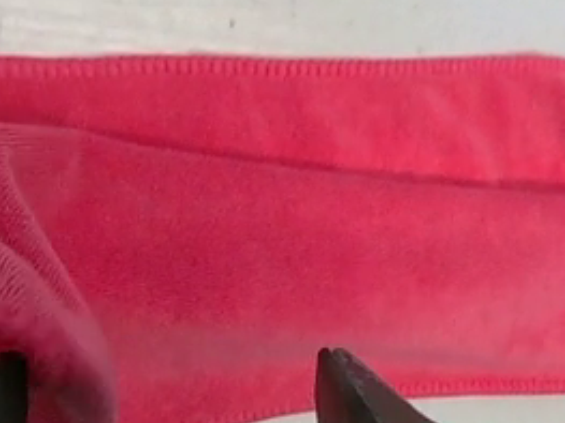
In this image, the depth of the spot at pixel (x=168, y=409) is roughly 26.6 cm.
The spot at pixel (x=44, y=415) appears at a camera distance of 19.0 cm.
The estimated depth of the spot at pixel (x=190, y=50) from the camera is 25.9 cm.
The camera sees the spot at pixel (x=220, y=387) at a depth of 27.4 cm.
